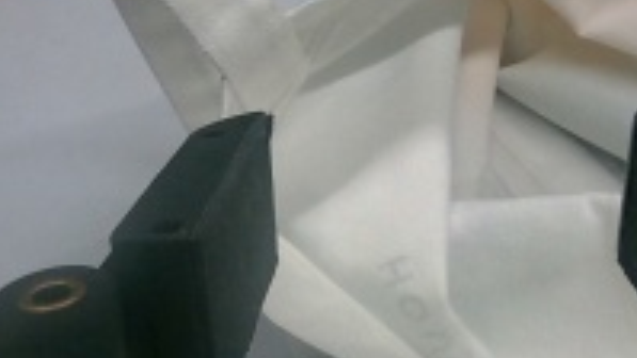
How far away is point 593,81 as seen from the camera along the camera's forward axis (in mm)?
282

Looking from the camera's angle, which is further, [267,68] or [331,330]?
[267,68]

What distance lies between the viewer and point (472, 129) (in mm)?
261

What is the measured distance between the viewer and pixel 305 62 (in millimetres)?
225

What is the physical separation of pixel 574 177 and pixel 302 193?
0.13 meters

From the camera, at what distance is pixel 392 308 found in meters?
0.19

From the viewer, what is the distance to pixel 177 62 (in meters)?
0.21

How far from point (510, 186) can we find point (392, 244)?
9.8 centimetres

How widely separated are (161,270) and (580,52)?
25.3 cm

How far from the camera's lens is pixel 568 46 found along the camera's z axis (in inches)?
11.36

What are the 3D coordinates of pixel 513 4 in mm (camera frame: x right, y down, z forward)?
(85, -76, 293)

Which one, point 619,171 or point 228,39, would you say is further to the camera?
point 619,171

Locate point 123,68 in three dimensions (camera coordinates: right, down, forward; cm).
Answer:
(-9.1, -5.2, 34.3)

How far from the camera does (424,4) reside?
0.25m

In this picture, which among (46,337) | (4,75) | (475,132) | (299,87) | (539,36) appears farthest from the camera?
(4,75)

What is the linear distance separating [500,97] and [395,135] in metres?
0.11

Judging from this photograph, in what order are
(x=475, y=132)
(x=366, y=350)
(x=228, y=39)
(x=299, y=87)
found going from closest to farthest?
(x=366, y=350) → (x=228, y=39) → (x=299, y=87) → (x=475, y=132)

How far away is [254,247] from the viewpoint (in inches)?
3.93

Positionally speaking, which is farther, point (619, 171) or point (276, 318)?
point (619, 171)

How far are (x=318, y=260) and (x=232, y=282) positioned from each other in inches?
4.63

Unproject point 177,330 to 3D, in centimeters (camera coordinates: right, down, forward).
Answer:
(-1.6, 1.7, 8.2)

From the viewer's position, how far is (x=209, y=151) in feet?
0.33
